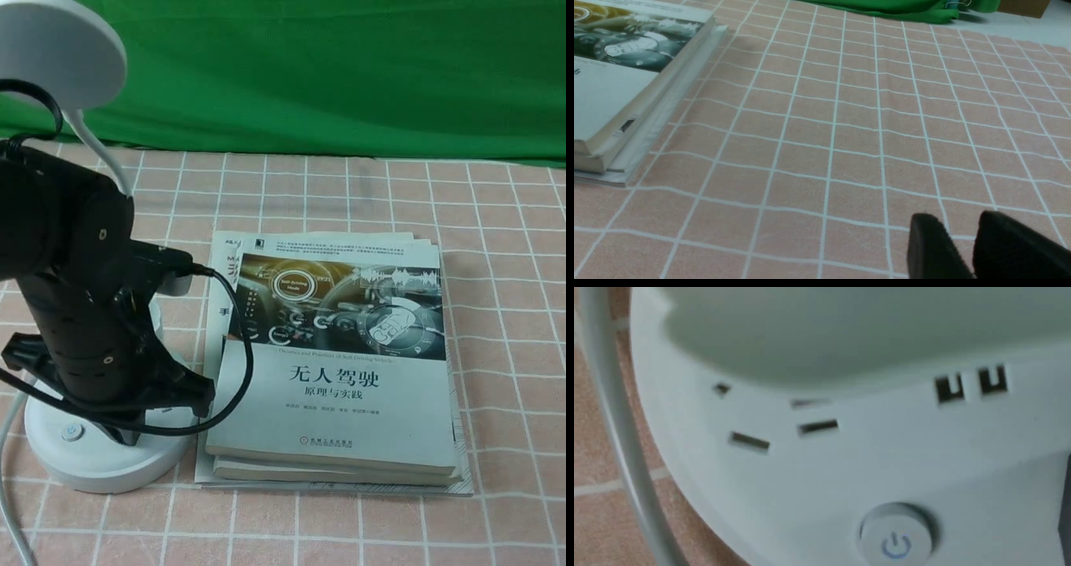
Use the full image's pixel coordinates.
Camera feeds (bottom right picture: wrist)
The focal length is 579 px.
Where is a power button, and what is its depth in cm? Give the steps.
Position in the image: (896, 546)
Edges: (858, 537), (931, 537)
Apparent size = 931 - 858 = 73 px
Actual size: about 1.5 cm
Distance = focal length * actual size / apparent size = 579 * 1.5 / 73 = 11.9 cm
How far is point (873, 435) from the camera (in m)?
0.119
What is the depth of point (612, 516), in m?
0.158
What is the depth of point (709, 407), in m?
0.116
